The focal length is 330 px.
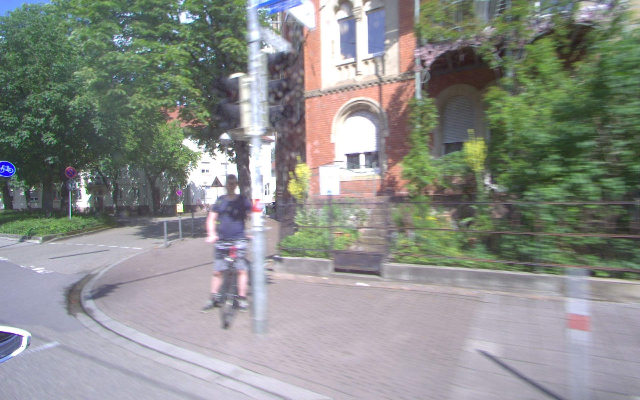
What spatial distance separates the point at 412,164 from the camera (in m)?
8.47

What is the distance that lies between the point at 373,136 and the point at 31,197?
171 feet

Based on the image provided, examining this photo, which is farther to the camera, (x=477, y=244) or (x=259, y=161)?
(x=259, y=161)

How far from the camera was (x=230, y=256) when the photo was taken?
4.15 meters

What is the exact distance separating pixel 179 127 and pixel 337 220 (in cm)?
566

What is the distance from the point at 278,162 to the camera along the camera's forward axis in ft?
86.4

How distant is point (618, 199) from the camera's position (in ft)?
14.2

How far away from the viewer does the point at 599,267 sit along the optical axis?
4254 mm

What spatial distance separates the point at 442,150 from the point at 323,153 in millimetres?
4218

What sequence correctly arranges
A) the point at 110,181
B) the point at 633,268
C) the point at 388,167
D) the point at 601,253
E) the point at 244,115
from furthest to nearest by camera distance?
the point at 110,181
the point at 388,167
the point at 601,253
the point at 633,268
the point at 244,115

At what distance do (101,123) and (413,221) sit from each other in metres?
17.8

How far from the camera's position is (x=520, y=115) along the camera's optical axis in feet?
20.9

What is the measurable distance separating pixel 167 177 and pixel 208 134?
2324cm

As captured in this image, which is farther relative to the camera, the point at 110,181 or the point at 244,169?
the point at 110,181

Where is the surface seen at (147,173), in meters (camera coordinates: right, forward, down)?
(-20.85, 39.46, -3.84)

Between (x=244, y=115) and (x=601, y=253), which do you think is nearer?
(x=244, y=115)

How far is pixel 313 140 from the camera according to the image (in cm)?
1252

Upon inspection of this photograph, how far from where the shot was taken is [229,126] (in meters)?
3.49

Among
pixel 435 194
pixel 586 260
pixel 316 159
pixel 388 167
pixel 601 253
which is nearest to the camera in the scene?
pixel 586 260

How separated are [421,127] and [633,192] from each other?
16.3 ft

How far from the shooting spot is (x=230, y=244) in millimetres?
4376

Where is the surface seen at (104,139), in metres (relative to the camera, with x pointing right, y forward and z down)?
(-12.61, 19.15, -3.77)

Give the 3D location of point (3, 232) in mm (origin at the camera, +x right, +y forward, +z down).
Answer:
(-15483, 15998, 1255)
